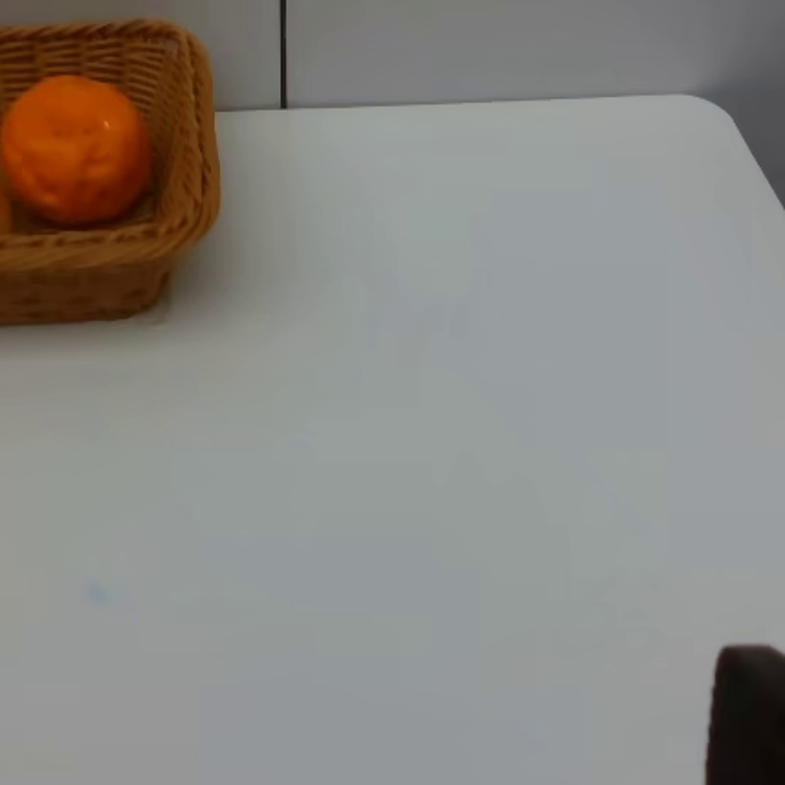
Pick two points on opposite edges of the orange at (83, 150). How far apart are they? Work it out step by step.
True size ≈ 7.2 cm
Endpoints: (2, 150), (151, 150)
Size in the image = 151 − 2 = 149 px
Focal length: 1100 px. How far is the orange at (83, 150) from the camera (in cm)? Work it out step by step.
Distance = focal length × true size ÷ size in the image = 1100 × 7.2 ÷ 149 = 53.2 cm
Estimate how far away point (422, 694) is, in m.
0.409
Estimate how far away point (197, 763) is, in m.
0.389
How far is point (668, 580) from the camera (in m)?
0.446
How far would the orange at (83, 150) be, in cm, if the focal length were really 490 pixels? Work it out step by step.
Distance = focal length × true size ÷ size in the image = 490 × 7.2 ÷ 149 = 23.7 cm
